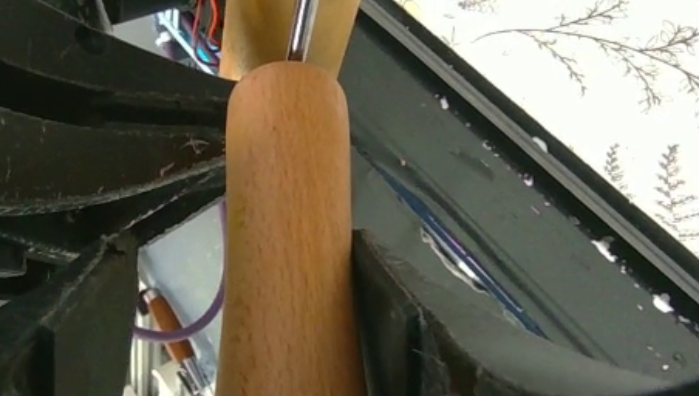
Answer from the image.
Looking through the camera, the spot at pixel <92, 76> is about 14.6 cm away.
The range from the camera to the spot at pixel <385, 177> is 35.2 cm.
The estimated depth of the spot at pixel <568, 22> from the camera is 24.6 cm.
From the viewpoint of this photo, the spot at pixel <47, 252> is 16.0 cm away.
